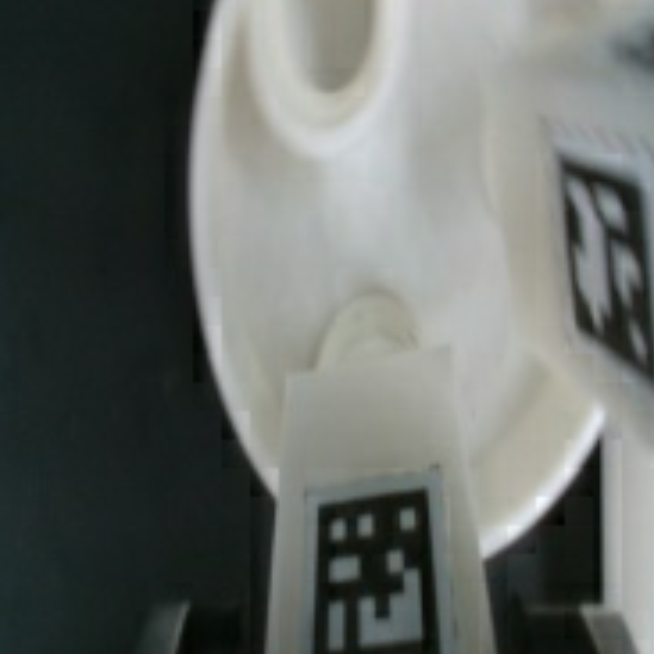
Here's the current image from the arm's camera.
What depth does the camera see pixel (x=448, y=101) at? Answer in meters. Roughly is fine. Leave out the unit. 0.14
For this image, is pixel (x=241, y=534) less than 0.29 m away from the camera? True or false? true
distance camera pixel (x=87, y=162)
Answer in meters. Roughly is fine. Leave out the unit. 0.15
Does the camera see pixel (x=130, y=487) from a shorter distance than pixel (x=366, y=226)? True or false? false
